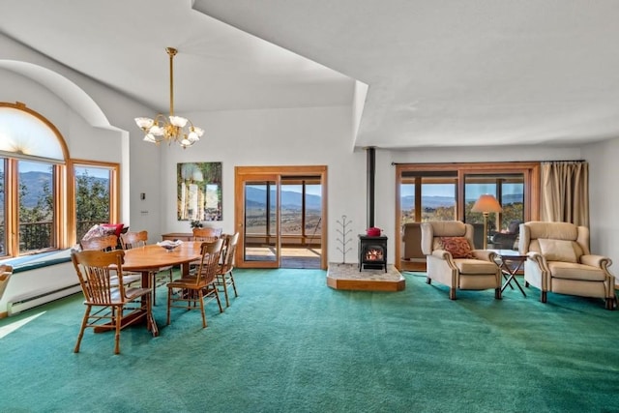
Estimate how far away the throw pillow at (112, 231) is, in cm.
447.9
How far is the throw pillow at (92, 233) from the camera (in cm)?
433.6
